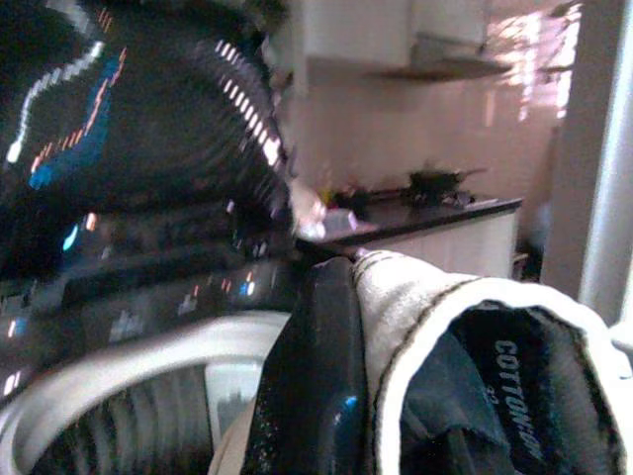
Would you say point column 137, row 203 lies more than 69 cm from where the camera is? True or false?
False

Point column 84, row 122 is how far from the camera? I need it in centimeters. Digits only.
46.2

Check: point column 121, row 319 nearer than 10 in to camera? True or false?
False

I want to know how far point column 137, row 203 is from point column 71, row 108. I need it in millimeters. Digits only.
127

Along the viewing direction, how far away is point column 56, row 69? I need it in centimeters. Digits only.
45.2

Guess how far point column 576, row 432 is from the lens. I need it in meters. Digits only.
0.066

